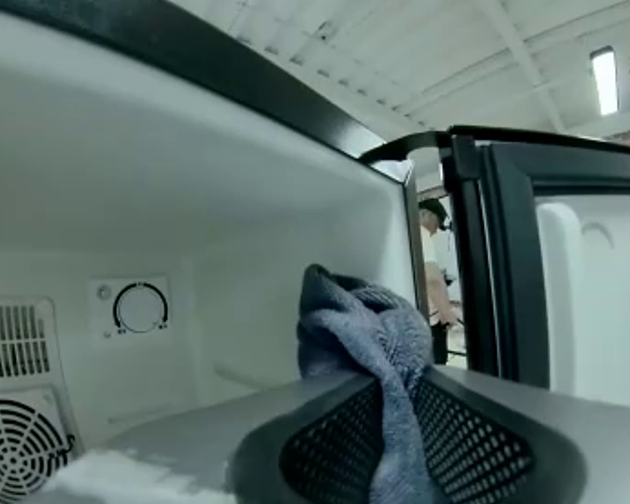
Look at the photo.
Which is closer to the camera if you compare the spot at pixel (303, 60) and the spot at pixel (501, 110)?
Depth-wise, of the spot at pixel (303, 60) and the spot at pixel (501, 110), the nearer is the spot at pixel (303, 60).
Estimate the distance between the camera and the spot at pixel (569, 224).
In this image, the depth of the spot at pixel (569, 224) is roughly 0.092m.
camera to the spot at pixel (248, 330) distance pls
The spot at pixel (248, 330) sits 0.207m from the camera.
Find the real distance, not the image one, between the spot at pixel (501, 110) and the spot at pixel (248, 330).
The 3D distance between the spot at pixel (501, 110) and the spot at pixel (248, 330) comes to 3.535m.
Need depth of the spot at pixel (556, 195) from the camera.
The spot at pixel (556, 195) sits 0.103m from the camera.
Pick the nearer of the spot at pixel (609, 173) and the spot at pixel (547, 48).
Of the spot at pixel (609, 173) and the spot at pixel (547, 48), nearest the camera position is the spot at pixel (609, 173).
